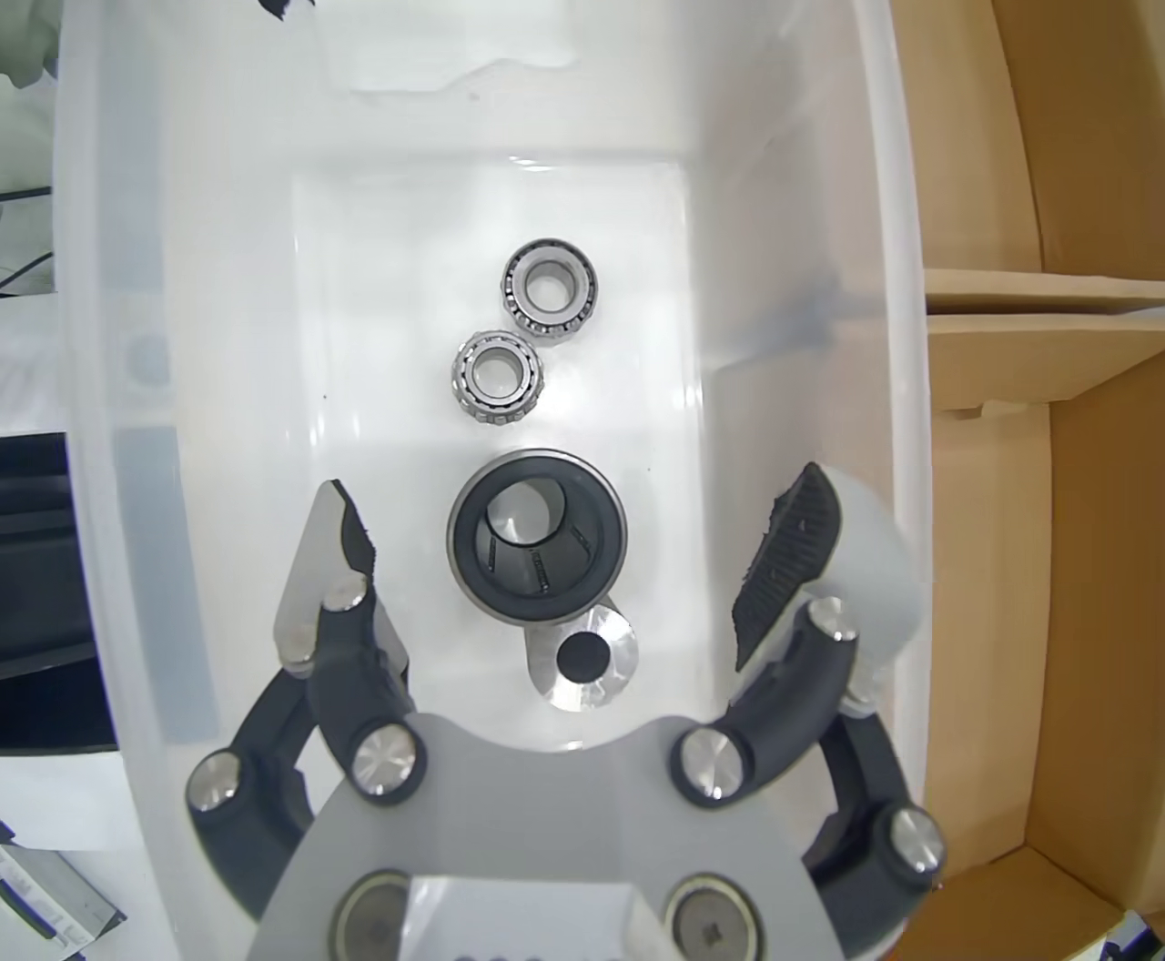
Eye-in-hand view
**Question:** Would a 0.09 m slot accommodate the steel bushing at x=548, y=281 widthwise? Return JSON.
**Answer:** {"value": true}

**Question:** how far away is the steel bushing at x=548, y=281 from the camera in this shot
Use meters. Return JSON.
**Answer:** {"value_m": 0.177}

